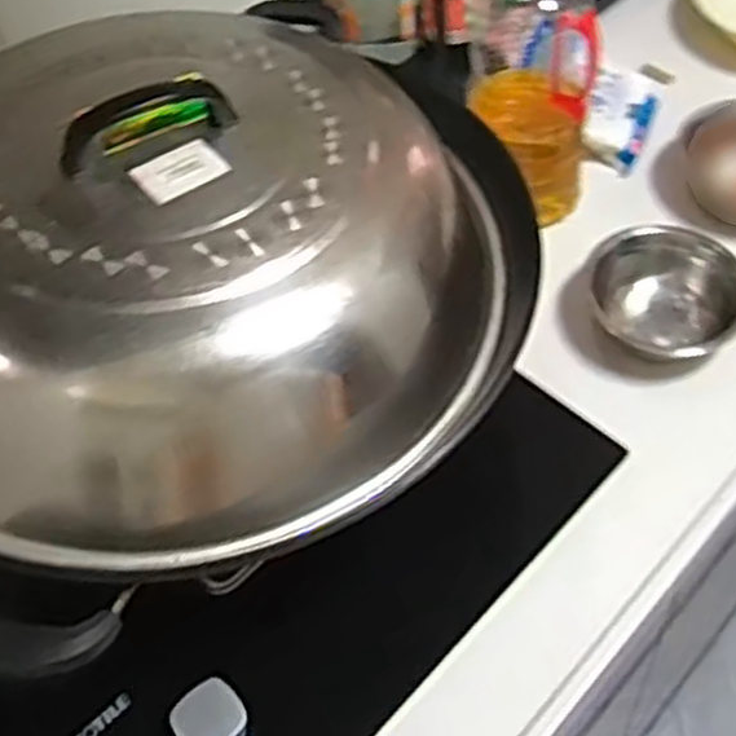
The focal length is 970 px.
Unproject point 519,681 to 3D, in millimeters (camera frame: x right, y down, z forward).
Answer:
(138, 279, 914)

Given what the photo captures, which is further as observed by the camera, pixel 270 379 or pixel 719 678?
pixel 719 678

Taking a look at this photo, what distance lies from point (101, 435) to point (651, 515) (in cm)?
55.0

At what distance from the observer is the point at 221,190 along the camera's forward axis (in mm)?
544

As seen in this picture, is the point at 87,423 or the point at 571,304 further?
the point at 571,304

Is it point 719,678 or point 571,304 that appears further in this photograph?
point 719,678

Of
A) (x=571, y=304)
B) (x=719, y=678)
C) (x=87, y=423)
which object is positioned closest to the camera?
(x=87, y=423)

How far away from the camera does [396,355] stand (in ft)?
2.06

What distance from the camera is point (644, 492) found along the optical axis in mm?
932

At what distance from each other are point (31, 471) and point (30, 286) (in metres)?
0.12

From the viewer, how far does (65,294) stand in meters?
0.50

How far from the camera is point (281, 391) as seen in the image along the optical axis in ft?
1.93

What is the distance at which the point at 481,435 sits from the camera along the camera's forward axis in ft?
3.19

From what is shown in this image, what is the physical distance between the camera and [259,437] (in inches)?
23.24

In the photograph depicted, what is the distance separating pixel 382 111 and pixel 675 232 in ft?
0.97

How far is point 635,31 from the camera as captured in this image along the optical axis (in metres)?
1.15

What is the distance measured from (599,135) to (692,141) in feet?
0.29

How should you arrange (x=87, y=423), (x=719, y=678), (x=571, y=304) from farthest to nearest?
(x=719, y=678) > (x=571, y=304) > (x=87, y=423)

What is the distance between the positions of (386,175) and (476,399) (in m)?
0.15

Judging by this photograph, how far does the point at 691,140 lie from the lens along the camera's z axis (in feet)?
2.83

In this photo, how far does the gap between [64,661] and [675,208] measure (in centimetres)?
66.6

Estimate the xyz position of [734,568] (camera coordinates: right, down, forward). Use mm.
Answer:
(504, 270, 1353)

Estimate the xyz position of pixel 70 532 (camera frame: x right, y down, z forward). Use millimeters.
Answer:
(-168, 90, 570)
